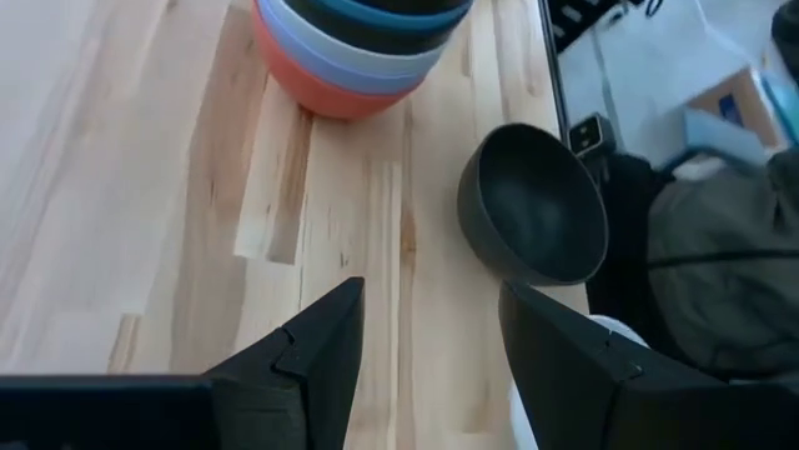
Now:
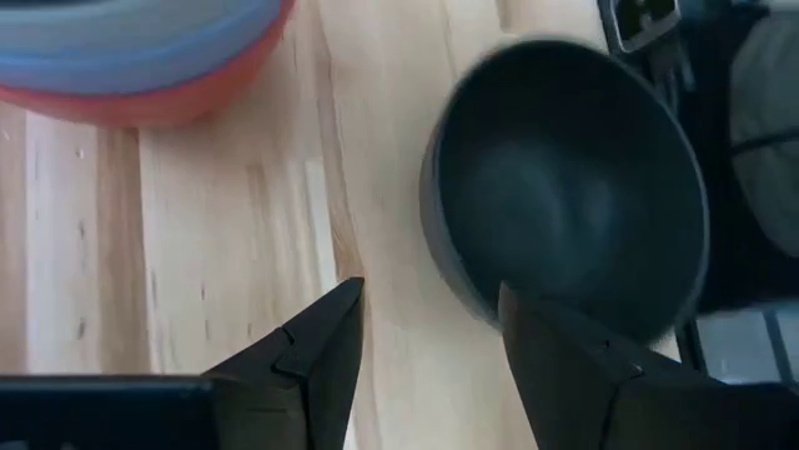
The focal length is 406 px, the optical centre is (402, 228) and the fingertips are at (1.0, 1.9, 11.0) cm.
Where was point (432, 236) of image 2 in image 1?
[465, 219]
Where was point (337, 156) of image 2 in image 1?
[409, 166]
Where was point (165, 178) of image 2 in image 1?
[321, 145]
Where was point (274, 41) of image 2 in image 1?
[398, 99]
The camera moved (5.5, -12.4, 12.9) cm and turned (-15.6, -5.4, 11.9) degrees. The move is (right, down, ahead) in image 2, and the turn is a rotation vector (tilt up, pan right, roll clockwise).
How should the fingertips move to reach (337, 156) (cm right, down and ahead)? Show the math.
Match in image 1: (409, 166)
Lens distortion: small
Corrected for the turn = (409, 166) rotated by (15.6, 5.4, -11.9) degrees = (423, 41)
Parallax in y = 41 - 156 = -115 px
Pixels from centre = 41 - 228 = -187 px
Depth = (focal length * move down - pixels from centre * move ahead) / parallax = (406 * (-12.4) - (-187) * 12.9) / (-115) = (-5034.4 - (-2412.3)) / (-115) = -2622.1 / (-115) = 22.8 cm
Right of the camera = (x - centre x) * depth / focal length = (337 - 402) * 22.8 / 406 = -3.7 cm
Down from the camera = (y - centre y) * depth / focal length = (156 - 228) * 22.8 / 406 = -4.0 cm
From the fingertips = (right, down, depth) - fingertips = (-3.7, -4.0, 22.8) - (1.0, 1.9, 11.0) = (-4.7, -5.9, 11.8) cm
Between the fingers? no
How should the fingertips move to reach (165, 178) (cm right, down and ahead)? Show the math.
Match in image 1: (321, 145)
Lens distortion: small
Corrected for the turn = (321, 145) rotated by (15.6, 5.4, -11.9) degrees = (326, 40)
Parallax in x = 326 - 165 = 161 px
Pixels from centre = 326 - 402 = -76 px
Depth = (focal length * move right - pixels from centre * move ahead) / parallax = (406 * 5.5 - (-76) * 12.9) / 161 = (2233 - (-980.4)) / 161 = 3213.4 / 161 = 20.0 cm
Right of the camera = (x - centre x) * depth / focal length = (165 - 402) * 20.0 / 406 = -11.7 cm
Down from the camera = (y - centre y) * depth / focal length = (178 - 228) * 20.0 / 406 = -2.5 cm
From the fingertips = (right, down, depth) - fingertips = (-11.7, -2.5, 20.0) - (1.0, 1.9, 11.0) = (-12.7, -4.4, 9.0) cm
Between the fingers? no
